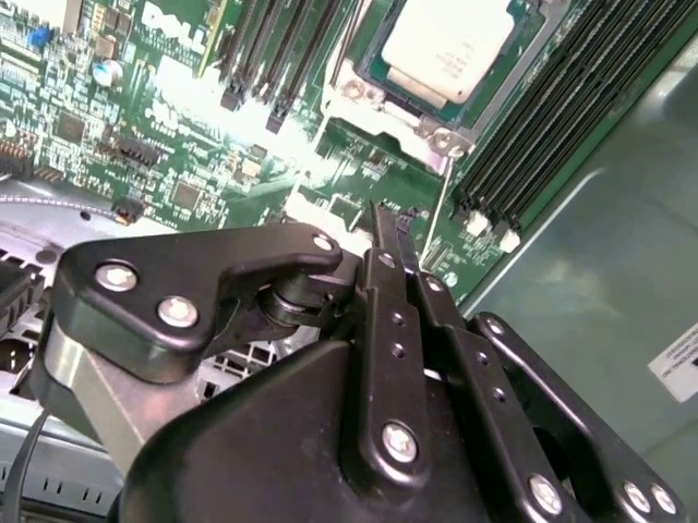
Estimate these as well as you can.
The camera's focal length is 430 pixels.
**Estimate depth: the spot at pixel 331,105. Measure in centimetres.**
Looks like 19.1 centimetres.

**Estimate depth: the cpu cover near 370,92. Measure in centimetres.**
Looks like 18.5 centimetres.

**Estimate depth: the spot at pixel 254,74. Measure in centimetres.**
Looks like 18.2 centimetres.

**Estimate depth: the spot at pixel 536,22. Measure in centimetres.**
Looks like 17.3 centimetres.

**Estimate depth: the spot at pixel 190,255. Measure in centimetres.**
Looks like 8.5 centimetres.

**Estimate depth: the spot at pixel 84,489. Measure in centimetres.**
Looks like 21.1 centimetres.

